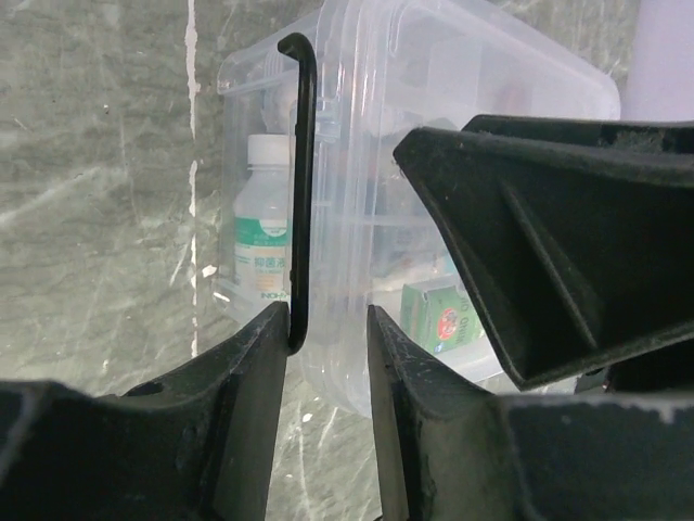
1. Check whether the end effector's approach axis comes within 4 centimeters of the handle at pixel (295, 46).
No.
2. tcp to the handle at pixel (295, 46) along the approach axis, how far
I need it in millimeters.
Measured along the approach axis, the fingertips are short of the handle at pixel (295, 46) by 58 millimeters.
